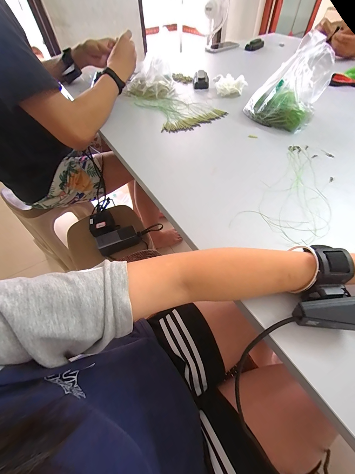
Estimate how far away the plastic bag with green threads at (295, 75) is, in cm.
48.3
